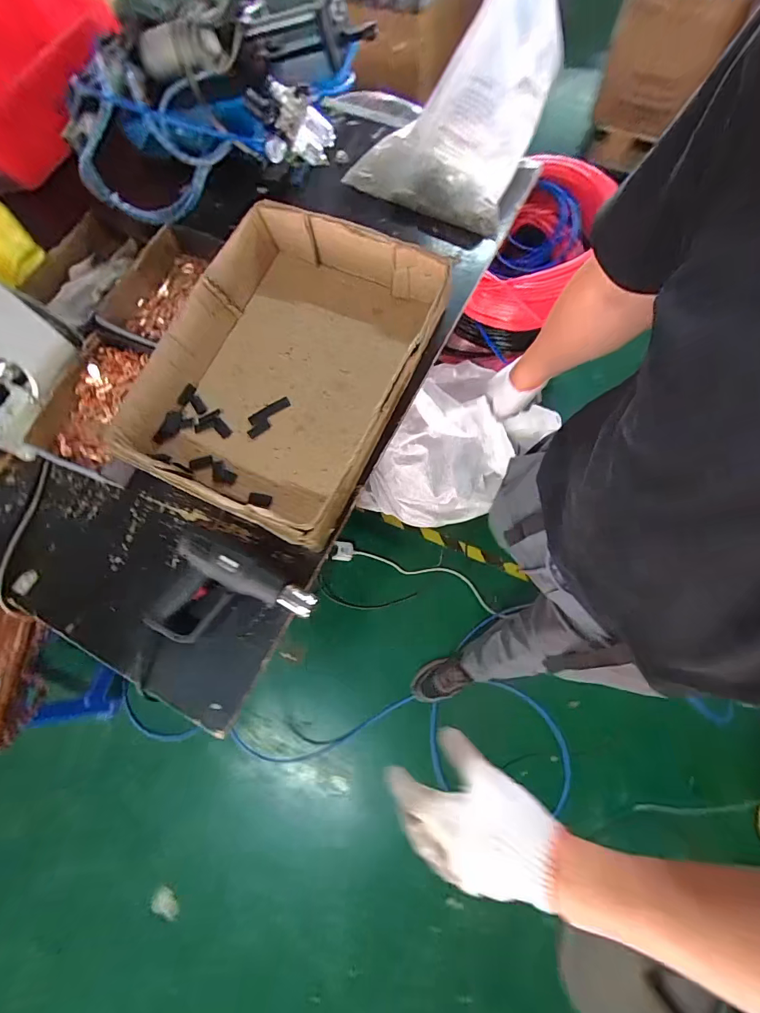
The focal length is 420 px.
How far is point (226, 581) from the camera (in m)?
0.619
